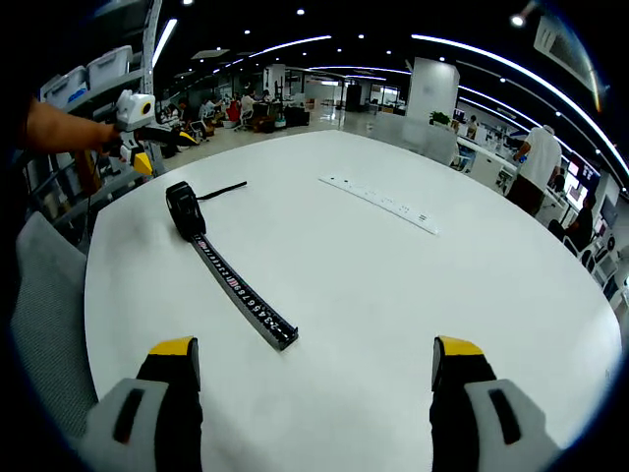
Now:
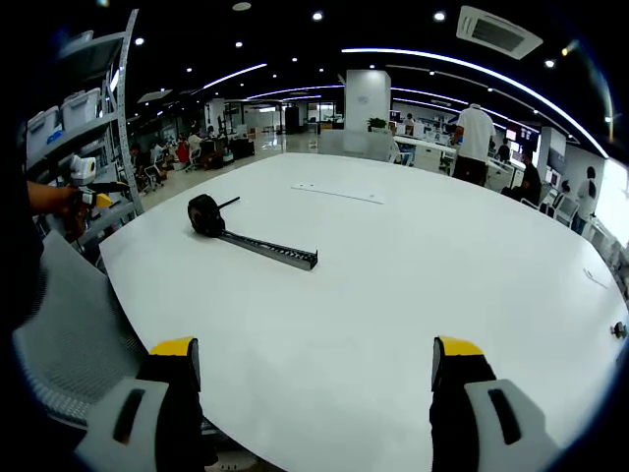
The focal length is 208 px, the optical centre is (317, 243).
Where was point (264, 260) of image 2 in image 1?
[228, 302]
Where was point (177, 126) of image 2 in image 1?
[233, 85]
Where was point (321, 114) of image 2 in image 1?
[384, 97]
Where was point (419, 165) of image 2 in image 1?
[475, 175]
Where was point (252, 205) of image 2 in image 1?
[261, 194]
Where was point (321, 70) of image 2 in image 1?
[389, 52]
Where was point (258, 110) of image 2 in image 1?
[320, 82]
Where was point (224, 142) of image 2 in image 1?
[279, 107]
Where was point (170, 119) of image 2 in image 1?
[227, 78]
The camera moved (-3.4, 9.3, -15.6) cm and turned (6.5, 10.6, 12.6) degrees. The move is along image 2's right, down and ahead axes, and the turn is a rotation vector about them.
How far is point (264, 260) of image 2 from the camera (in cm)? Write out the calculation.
In image 1: (228, 302)
Lens distortion: too large to triangulate
Depth ≈ 35.1 cm
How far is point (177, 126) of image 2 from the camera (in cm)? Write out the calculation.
In image 1: (233, 85)
Lens distortion: too large to triangulate
Depth ≈ 464.0 cm
